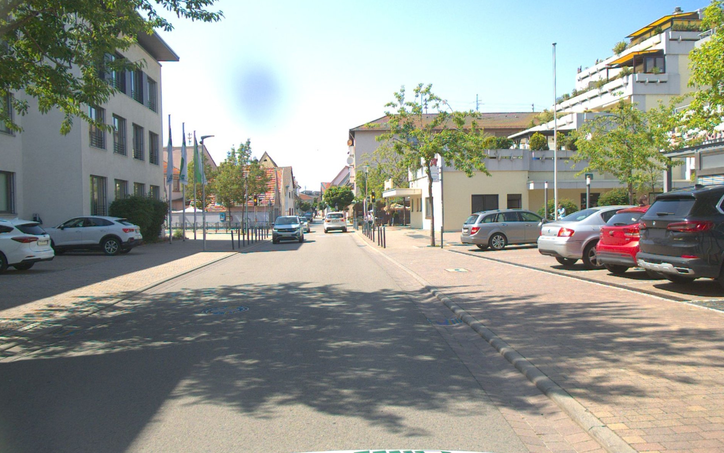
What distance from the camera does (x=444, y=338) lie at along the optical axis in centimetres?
757

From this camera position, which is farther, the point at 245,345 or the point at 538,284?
the point at 538,284

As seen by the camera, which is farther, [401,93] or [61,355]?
[401,93]

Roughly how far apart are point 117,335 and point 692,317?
7.45 m

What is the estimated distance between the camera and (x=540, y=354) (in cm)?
642

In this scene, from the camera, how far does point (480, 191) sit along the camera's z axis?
41767 mm

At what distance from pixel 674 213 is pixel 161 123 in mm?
37033

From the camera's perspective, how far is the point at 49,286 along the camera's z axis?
13395 millimetres

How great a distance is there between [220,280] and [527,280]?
6.79 metres

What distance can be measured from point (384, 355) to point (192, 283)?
26.8ft

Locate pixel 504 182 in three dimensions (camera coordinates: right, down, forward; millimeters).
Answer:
(9770, -2842, 41996)

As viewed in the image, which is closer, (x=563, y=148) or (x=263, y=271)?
(x=263, y=271)

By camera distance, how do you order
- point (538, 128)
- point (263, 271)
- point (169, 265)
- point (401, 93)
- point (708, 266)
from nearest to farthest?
point (708, 266)
point (263, 271)
point (169, 265)
point (401, 93)
point (538, 128)

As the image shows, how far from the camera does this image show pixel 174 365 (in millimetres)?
6290

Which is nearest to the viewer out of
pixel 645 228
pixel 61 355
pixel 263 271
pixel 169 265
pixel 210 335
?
pixel 61 355

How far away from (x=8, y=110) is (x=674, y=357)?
12611 millimetres

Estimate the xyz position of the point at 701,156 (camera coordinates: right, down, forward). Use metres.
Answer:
(13.70, -2.71, 24.69)

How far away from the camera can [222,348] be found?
694cm

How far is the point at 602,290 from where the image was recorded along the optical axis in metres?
10.7

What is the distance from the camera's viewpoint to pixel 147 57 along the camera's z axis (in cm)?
1149

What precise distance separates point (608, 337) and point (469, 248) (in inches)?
647

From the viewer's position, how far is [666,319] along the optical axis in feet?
26.0

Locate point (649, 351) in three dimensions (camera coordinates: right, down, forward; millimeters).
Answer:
(2922, 1207, 6242)
